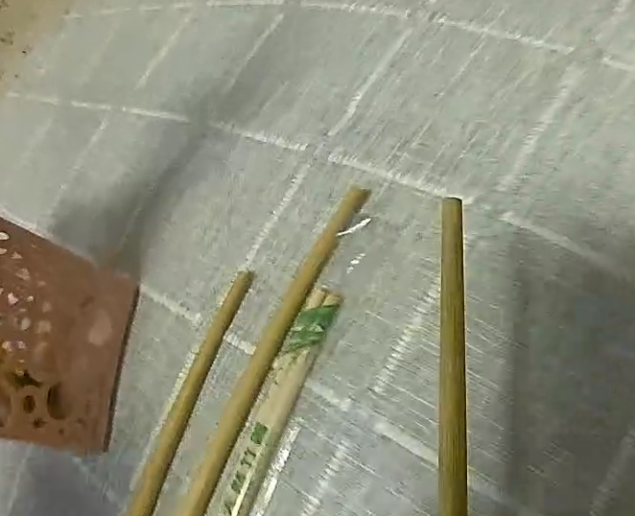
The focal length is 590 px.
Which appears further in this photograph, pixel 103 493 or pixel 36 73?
pixel 36 73

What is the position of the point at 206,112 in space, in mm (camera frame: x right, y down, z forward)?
(-51, -67, 259)

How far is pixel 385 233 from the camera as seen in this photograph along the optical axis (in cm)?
18.9

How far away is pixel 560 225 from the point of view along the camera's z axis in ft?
0.536

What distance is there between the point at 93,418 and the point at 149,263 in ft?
0.211

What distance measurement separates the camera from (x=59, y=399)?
19.5 cm

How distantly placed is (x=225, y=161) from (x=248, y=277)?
0.191 feet

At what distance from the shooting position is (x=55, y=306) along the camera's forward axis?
0.643 feet

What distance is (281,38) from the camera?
25.8cm

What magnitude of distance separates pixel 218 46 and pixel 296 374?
178 mm

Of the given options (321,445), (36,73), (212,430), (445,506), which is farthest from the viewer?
(36,73)

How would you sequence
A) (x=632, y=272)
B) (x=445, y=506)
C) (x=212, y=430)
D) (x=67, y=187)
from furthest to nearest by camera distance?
(x=67, y=187), (x=212, y=430), (x=632, y=272), (x=445, y=506)

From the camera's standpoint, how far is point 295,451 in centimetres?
17.2

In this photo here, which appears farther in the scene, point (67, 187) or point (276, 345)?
point (67, 187)

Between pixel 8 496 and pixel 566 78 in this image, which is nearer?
pixel 566 78

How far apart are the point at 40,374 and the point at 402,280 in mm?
126

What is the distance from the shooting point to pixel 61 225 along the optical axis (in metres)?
0.280

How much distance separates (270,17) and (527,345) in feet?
0.661

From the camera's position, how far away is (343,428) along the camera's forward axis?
0.167 metres

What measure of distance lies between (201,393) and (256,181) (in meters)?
0.081

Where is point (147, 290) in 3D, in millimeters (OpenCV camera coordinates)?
(-68, 9, 231)

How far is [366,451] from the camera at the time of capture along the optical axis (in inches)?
6.35

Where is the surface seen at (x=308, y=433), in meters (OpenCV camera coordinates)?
(-0.003, 0.052, 0.172)
